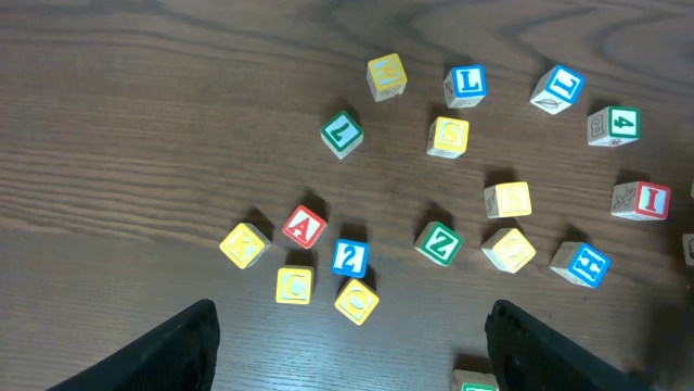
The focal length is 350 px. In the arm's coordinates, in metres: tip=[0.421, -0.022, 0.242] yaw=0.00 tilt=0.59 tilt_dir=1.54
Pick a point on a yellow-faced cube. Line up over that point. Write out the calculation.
Yellow-faced cube: pixel (358, 299)
Where the gripper would land: (342, 268)
Offset right in the image: about 0.014 m
Offset up in the image: about -0.027 m
Image right, in the arm's axes = (cos(yaw), sin(yaw)) = (cos(0.00), sin(0.00)) = (1.000, 0.000)
Image up, in the arm's axes = (-sin(yaw), cos(yaw)) = (0.000, 1.000)
Move = offset right * image right + offset up * image up = 0.014 * (1.000, 0.000) + (-0.027) * (0.000, 1.000) = (0.014, -0.027) m
New position = tip + move = (0.421, -0.022) + (0.014, -0.027) = (0.435, -0.049) m
Distance to move = sqrt(0.014^2 + (-0.027)^2) = 0.030 m
Lined up to begin with (within 0.02 m)? 0.030 >= 0.02, so no
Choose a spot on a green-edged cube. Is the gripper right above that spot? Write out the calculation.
Green-edged cube: pixel (439, 242)
Where the gripper would land: (342, 268)
Offset right in the image: about 0.086 m
Offset up in the image: about 0.023 m
Image right, in the arm's axes = (cos(yaw), sin(yaw)) = (cos(0.00), sin(0.00)) = (1.000, 0.000)
Image up, in the arm's axes = (-sin(yaw), cos(yaw)) = (0.000, 1.000)
Move = offset right * image right + offset up * image up = 0.086 * (1.000, 0.000) + 0.023 * (0.000, 1.000) = (0.086, 0.023) m
New position = tip + move = (0.421, -0.022) + (0.086, 0.023) = (0.507, 0.001) m
Distance to move = sqrt(0.086^2 + 0.023^2) = 0.089 m
Lined up (within 0.02 m)? 0.089 >= 0.02, so no
